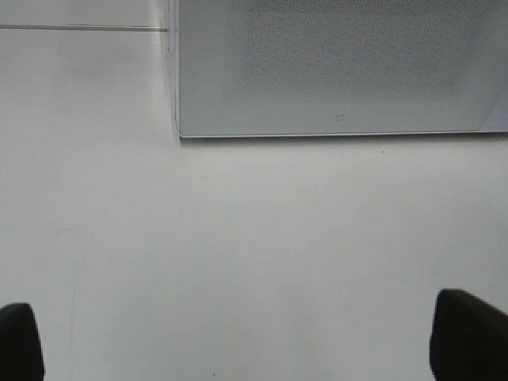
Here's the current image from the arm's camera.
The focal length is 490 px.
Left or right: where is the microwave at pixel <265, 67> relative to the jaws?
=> The microwave at pixel <265, 67>? right.
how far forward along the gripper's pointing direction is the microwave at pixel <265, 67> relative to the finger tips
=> Approximately 15.5 inches.
